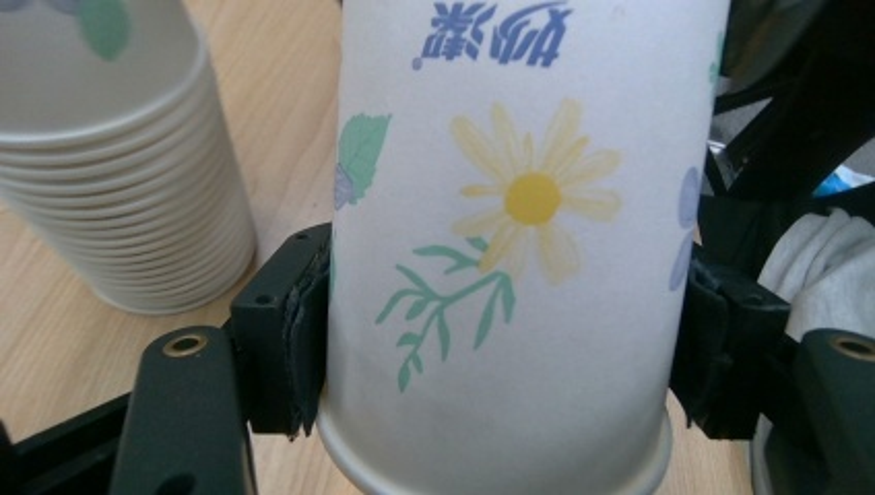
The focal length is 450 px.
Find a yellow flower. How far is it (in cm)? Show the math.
Position in the image: (531, 196)
Endpoints: (462, 193), (604, 190)
Span in the image = √((604 - 462)² + (193 - 190)²) = 142 px
Physical span ≈ 1.9 cm
Distance from the camera = focal length · physical span / span in the image = 450 · 1.9 / 142 = 6.0 cm
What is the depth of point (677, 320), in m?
0.072
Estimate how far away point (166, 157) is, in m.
0.139
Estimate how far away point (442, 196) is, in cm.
6.1
